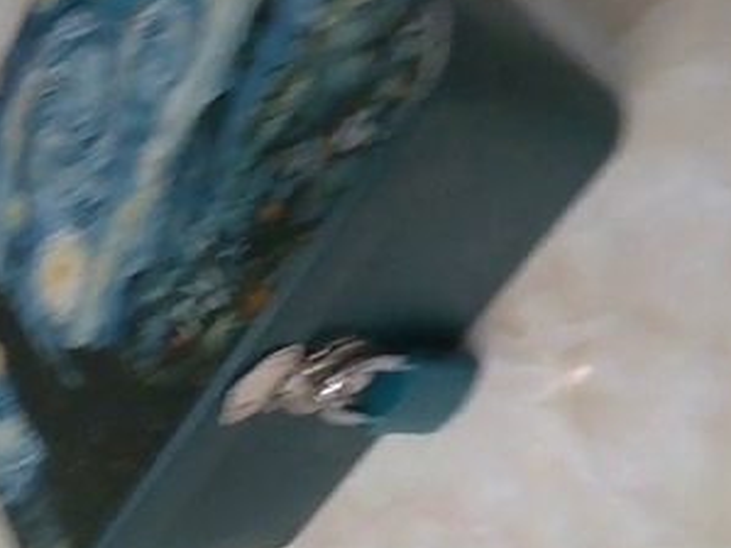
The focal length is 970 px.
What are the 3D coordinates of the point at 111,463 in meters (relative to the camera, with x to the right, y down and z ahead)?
(-0.058, 0.043, 0.222)

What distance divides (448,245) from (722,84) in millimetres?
71

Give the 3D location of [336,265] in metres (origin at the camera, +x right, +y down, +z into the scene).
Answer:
(-0.006, -0.002, 0.191)

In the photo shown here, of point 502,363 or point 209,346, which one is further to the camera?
point 502,363

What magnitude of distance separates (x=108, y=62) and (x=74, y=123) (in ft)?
0.062

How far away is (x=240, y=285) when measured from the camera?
7.78 inches

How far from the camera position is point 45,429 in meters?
0.242

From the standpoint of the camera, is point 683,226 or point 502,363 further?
point 502,363

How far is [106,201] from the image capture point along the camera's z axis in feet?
0.758

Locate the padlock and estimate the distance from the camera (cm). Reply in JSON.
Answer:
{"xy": [414, 385], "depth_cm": 23.2}

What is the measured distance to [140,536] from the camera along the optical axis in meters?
0.223

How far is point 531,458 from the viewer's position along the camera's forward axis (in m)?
0.234

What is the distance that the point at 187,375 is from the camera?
0.676ft

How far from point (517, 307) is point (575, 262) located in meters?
0.020

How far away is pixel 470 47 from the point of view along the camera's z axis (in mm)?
174

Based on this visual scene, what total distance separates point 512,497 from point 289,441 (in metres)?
0.057

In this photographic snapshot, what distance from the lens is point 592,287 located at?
0.743 feet
